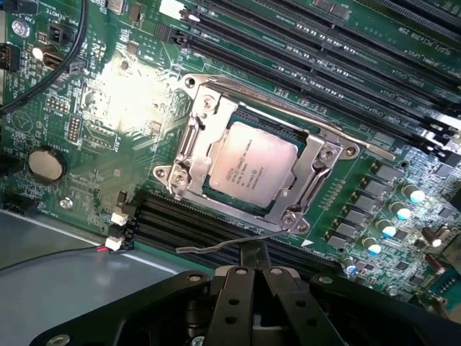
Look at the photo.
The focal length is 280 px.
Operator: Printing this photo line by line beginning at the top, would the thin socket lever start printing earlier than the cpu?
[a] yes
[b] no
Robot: b
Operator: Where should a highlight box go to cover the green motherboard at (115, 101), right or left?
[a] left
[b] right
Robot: a
